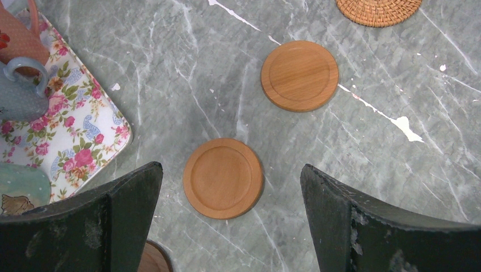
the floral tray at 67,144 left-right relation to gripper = left
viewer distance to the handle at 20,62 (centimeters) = 27.2
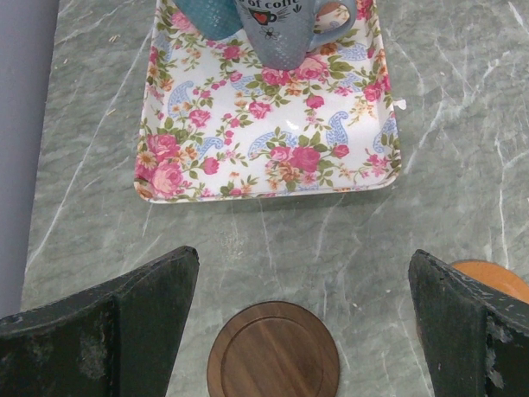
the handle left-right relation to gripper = right
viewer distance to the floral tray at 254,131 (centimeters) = 32.3
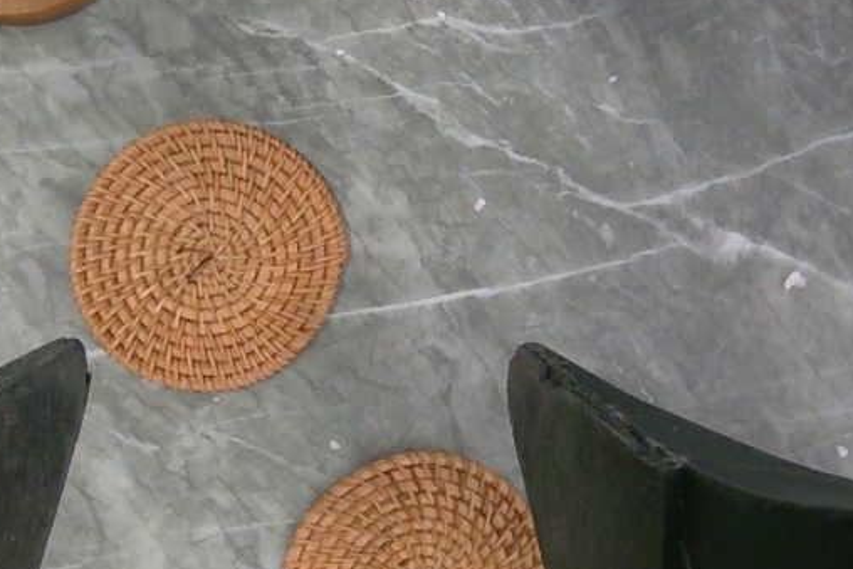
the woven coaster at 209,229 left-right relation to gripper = left
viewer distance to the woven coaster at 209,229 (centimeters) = 26.5
